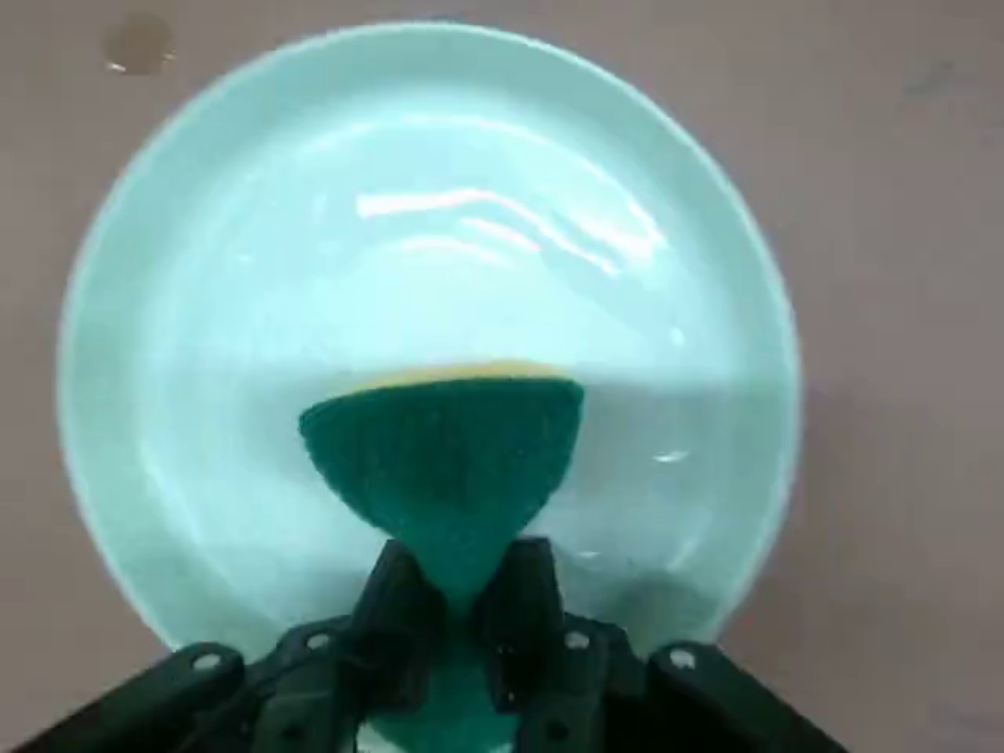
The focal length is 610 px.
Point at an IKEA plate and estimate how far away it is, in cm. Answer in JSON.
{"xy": [141, 312], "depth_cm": 16.2}
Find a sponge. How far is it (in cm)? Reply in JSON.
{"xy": [444, 449], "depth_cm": 13.0}
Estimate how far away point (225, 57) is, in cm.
16.3
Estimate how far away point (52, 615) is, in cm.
18.1
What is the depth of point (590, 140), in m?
0.15
